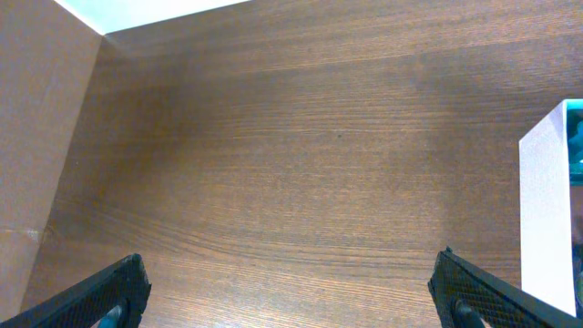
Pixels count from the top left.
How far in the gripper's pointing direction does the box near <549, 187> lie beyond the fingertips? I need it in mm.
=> Roughly 130 mm.
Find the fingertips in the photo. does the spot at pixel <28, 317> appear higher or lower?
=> Lower.
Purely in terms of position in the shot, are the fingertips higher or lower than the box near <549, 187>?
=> Lower.
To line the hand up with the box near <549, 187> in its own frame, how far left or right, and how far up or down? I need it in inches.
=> Right: 8.1 in / down: 1.8 in.
